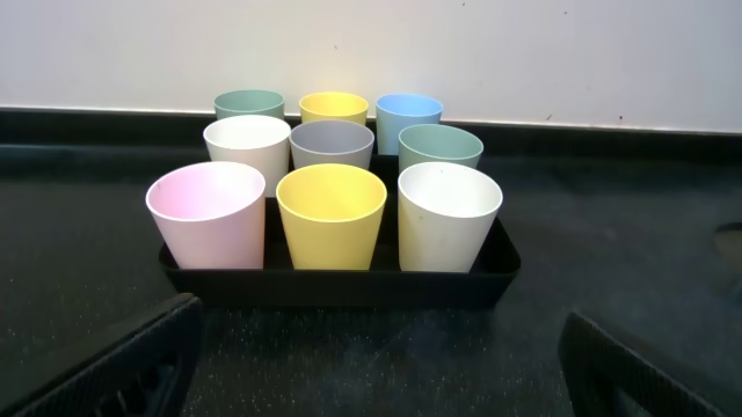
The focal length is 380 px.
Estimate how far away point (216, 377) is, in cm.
23.3
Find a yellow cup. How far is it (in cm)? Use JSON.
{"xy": [331, 195], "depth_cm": 29.3}
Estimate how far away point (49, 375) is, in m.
0.061
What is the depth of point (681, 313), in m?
0.299
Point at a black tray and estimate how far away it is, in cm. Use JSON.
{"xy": [276, 285], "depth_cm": 26.4}
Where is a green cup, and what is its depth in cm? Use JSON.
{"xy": [431, 143], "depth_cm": 36.3}
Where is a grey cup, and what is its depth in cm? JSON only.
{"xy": [328, 140], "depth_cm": 36.4}
